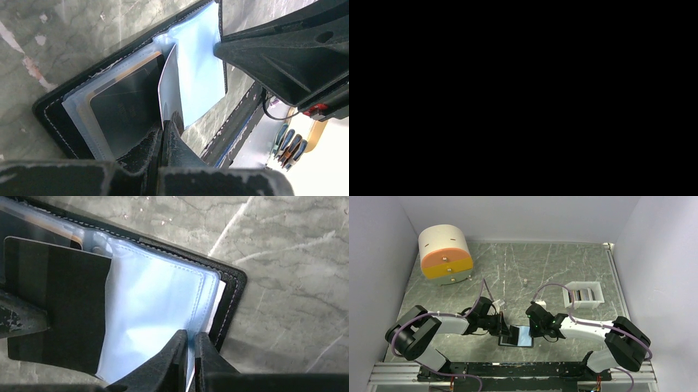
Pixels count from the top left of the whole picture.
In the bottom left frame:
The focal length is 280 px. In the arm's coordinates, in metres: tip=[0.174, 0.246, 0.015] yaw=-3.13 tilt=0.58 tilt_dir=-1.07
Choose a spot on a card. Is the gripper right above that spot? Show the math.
Card: pixel (56, 305)
Spot straight below the gripper: (200, 329)
Gap right in the image ~ -0.081 m
Gap up in the image ~ 0.010 m
Image right, in the arm's axes = (cos(yaw), sin(yaw)) = (cos(-3.13), sin(-3.13)) = (-1.000, -0.012)
Image up, in the arm's axes = (-sin(yaw), cos(yaw)) = (0.012, -1.000)
Move = gap right * image right + gap up * image up = -0.081 * (-1.000, -0.012) + 0.010 * (0.012, -1.000) = (0.081, -0.009) m
New position = tip + move = (0.174, 0.246) + (0.081, -0.009) = (0.255, 0.237) m
Length of the move = sqrt(0.081**2 + (-0.009)**2) = 0.081 m
Lined up (within 0.02 m)? 0.081 >= 0.02, so no
